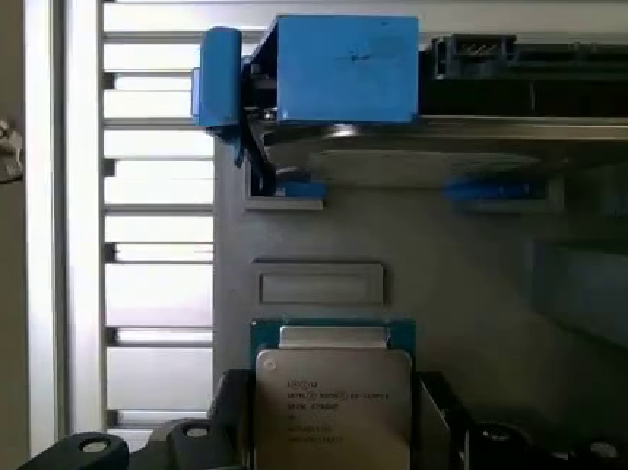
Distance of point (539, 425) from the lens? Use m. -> Approximately 0.267 m
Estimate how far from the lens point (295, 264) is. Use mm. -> Approximately 251 mm
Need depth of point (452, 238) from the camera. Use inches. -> Approximately 10.3 in
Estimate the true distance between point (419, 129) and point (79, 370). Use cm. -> Approximately 22.0 cm
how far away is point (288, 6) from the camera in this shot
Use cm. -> Approximately 26.2 cm
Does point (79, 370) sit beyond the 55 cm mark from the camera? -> No
